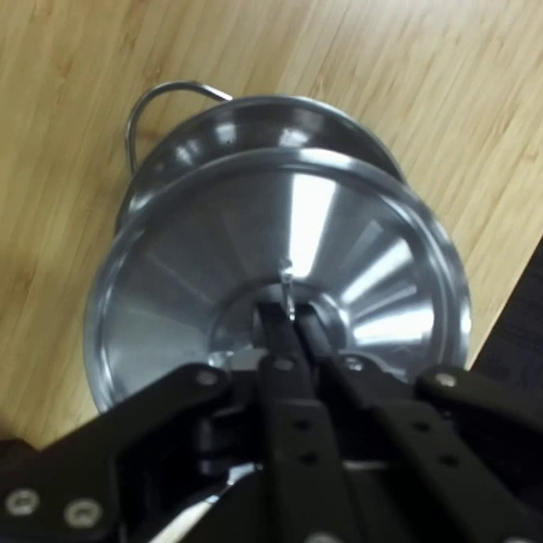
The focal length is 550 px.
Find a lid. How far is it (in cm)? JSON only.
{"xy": [276, 208], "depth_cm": 15.9}
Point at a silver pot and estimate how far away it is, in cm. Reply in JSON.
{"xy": [266, 121], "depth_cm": 20.1}
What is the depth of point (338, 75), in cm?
25.6
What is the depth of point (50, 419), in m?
0.289
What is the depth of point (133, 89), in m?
0.253
